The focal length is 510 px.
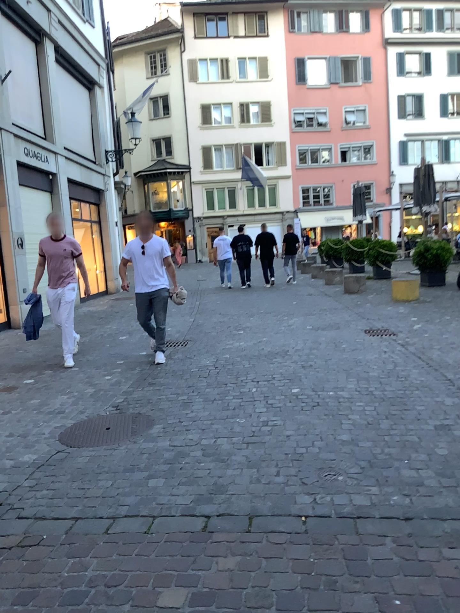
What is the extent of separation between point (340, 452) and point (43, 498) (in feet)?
5.64

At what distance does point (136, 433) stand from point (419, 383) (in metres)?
2.40

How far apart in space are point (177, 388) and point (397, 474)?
97.7 inches

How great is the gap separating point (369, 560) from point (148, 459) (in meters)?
1.58

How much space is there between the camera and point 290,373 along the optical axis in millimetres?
4910

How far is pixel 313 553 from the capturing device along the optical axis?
2.09 m

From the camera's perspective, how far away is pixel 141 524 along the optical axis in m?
2.44

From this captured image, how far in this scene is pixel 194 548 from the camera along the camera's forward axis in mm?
2189

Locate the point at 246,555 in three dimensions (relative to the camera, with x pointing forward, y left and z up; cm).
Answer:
(211, -7, -106)

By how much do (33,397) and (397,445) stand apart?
3.27m

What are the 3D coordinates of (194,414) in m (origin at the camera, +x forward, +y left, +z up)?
(4.01, 0.27, -0.90)

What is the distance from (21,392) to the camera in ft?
16.0

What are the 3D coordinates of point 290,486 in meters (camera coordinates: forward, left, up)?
(2.69, -0.32, -0.98)

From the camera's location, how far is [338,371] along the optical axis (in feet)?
15.9

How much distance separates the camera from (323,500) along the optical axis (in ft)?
8.24

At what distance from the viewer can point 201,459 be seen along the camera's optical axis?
312 cm

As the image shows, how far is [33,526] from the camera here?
2.53 meters
